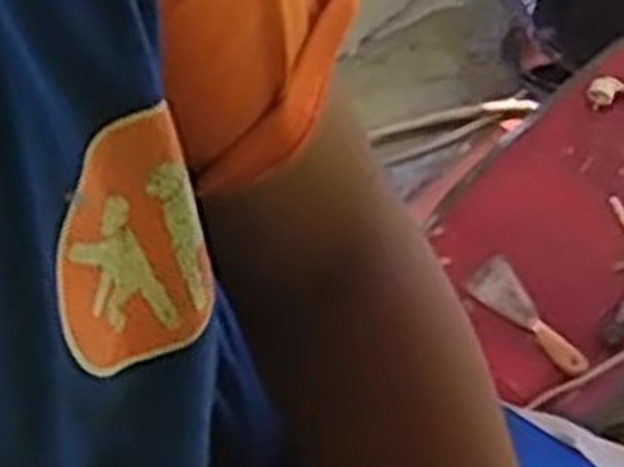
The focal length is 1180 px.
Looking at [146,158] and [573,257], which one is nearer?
[146,158]

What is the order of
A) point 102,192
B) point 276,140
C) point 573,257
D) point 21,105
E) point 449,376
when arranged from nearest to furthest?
point 21,105 < point 102,192 < point 276,140 < point 449,376 < point 573,257

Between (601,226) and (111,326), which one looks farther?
(601,226)

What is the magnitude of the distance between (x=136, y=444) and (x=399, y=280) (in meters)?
0.15

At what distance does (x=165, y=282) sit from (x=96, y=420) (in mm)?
40

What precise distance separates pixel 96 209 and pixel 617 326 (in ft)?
4.48

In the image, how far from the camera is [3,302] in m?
0.27

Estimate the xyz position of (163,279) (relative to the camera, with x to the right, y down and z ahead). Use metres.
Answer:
(-0.040, 0.012, 0.324)

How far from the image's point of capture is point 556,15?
2347 mm

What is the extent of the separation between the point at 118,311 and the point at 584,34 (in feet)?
7.03

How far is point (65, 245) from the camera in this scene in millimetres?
282

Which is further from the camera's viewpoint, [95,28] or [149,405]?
[149,405]

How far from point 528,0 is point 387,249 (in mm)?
2104

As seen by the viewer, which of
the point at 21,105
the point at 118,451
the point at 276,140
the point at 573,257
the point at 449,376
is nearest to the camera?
the point at 21,105

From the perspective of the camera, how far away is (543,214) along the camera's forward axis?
1.69m

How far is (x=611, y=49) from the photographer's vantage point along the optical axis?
1813mm

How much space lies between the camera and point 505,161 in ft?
5.71

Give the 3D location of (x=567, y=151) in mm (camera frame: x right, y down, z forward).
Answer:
(378, -122, 1725)

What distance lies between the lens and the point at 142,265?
0.32m

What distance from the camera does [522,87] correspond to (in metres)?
2.64

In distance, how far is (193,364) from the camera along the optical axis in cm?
34.8

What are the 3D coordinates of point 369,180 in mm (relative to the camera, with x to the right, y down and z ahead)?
(22, -21, 455)
